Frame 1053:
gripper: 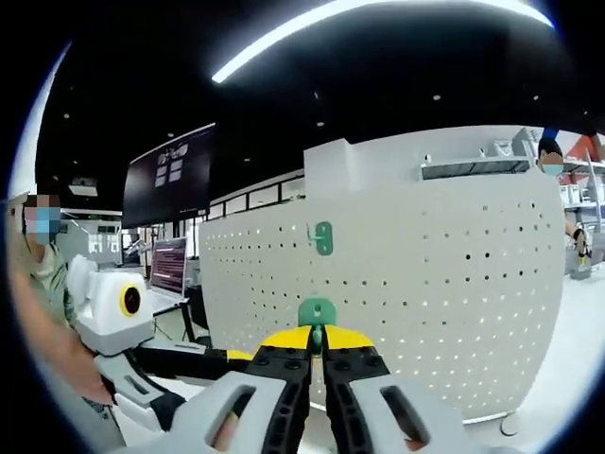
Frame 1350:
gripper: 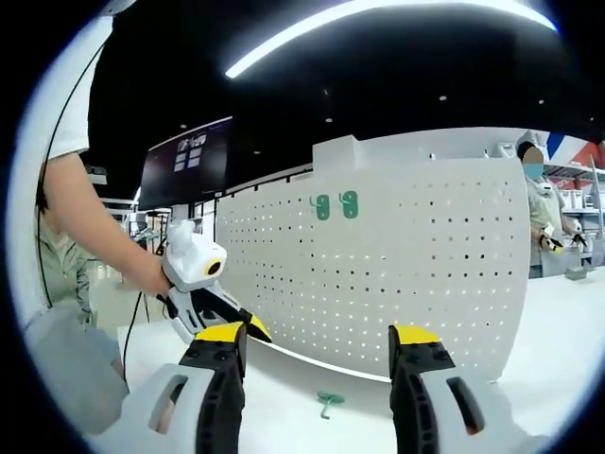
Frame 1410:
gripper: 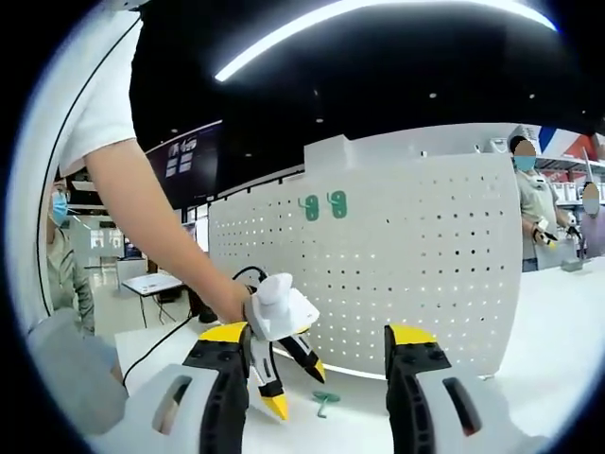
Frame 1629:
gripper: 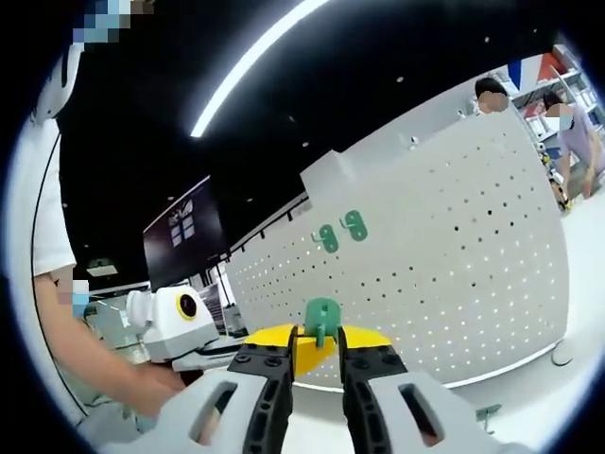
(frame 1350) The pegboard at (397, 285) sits eleven inches from the camera.
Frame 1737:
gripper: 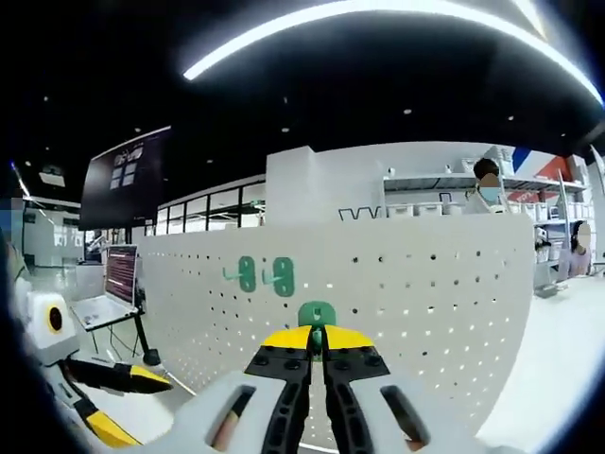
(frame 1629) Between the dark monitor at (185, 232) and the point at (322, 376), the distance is thirty inches.
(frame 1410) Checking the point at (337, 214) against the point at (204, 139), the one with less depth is the point at (337, 214).
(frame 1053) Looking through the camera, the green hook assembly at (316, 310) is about five inches away.
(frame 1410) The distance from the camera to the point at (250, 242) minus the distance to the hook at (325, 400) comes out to eight inches.
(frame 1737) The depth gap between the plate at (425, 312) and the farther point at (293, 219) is one hundred two inches.
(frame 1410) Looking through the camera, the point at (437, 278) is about ten inches away.
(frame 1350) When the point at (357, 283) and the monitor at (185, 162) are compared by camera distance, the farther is the monitor at (185, 162).
